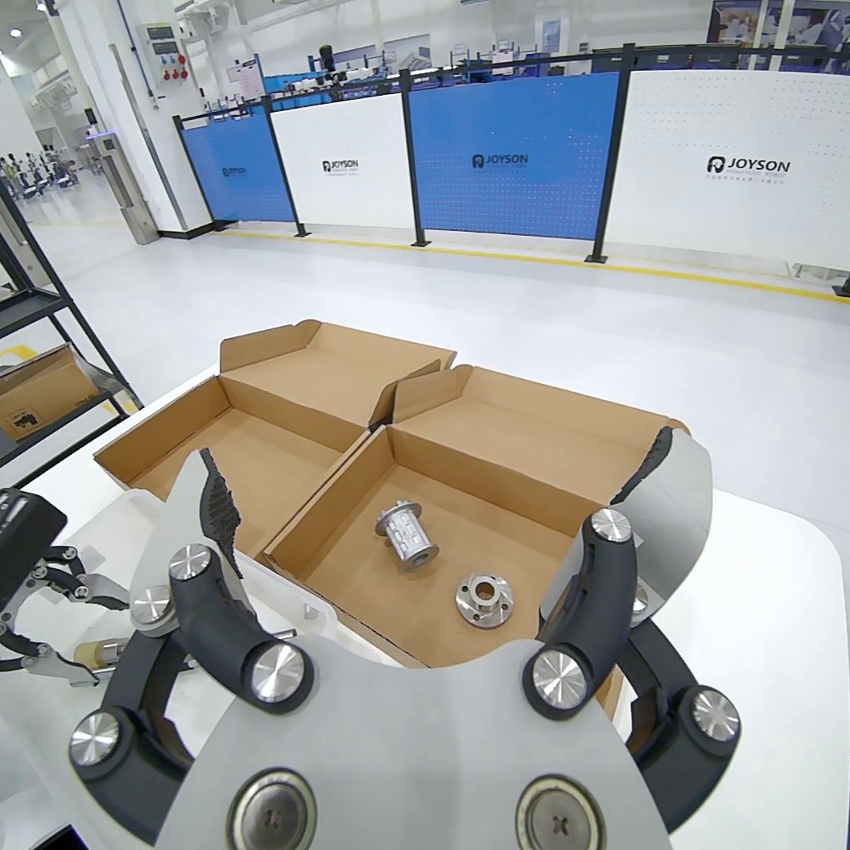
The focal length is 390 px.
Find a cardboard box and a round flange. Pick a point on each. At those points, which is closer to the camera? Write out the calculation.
Cardboard box: pixel (26, 397), depth ≈ 103.4 cm
Round flange: pixel (484, 603), depth ≈ 37.2 cm
Compare the depths: 37.2 < 103.4
Closer to the camera: round flange
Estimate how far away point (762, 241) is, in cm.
244.4
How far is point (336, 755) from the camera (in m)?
0.052
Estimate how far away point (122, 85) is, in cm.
237.5
